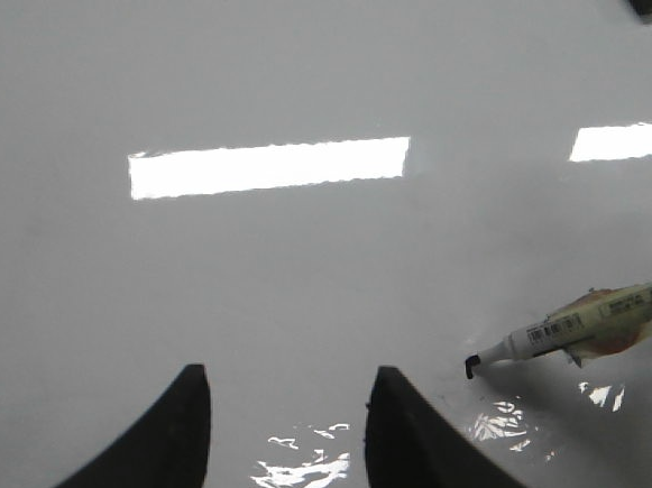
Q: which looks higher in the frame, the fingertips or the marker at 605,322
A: the marker at 605,322
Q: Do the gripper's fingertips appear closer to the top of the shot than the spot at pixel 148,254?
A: no
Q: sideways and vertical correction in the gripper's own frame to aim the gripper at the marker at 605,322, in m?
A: right by 0.124 and down by 0.033
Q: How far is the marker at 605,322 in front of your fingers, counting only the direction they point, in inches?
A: 3.8
